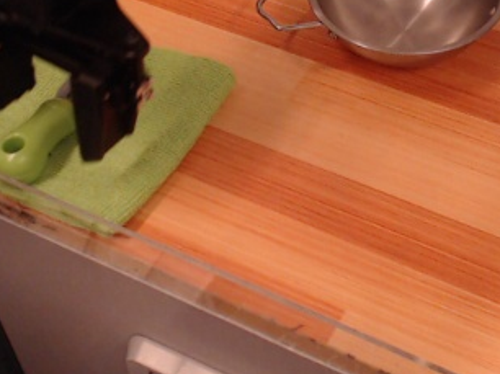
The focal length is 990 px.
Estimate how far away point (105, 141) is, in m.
0.401
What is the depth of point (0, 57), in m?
0.425
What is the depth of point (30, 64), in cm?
44.4
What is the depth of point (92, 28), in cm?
37.8
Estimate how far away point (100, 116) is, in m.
0.388
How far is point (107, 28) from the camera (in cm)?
37.9
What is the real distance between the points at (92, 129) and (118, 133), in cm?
2.5
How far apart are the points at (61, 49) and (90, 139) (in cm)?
3.8
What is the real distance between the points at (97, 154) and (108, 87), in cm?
3.7
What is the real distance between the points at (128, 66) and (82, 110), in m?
0.029
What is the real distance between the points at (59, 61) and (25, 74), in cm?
5.4
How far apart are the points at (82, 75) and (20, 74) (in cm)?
7.4
